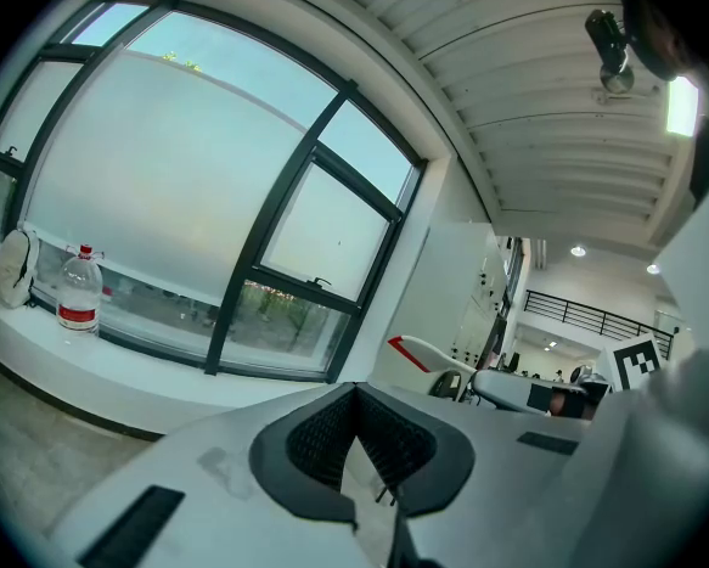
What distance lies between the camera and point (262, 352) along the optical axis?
114.0 centimetres

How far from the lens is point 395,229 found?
1473 millimetres

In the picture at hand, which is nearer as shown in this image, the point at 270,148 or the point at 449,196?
the point at 270,148

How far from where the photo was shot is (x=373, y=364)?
1.201 m

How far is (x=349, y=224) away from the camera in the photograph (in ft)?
4.405

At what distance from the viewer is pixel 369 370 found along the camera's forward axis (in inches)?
47.66

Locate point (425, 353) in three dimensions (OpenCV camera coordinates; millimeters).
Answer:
(80, 78, 193)

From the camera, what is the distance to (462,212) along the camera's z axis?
154.8cm

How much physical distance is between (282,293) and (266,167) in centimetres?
77.9

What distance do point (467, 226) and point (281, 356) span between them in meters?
1.550

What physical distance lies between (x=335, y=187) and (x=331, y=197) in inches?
3.06

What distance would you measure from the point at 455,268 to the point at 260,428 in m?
1.168

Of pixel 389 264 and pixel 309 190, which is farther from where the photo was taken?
pixel 389 264

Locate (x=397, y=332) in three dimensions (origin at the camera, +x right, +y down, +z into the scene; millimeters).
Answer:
(281, 319, 1170)

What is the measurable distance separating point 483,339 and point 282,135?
210.0 centimetres

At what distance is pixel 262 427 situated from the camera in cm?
5.3

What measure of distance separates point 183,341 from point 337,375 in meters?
1.132

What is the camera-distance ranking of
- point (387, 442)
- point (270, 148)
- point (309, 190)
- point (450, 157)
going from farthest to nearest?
point (450, 157)
point (309, 190)
point (270, 148)
point (387, 442)

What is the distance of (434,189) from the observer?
1354mm

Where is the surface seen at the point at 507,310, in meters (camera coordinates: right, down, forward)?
(3.763, 0.619, 3.749)

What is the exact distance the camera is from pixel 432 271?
1131mm

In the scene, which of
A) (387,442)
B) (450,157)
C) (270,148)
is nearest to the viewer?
(387,442)

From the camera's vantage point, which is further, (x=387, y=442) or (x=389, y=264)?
(x=389, y=264)
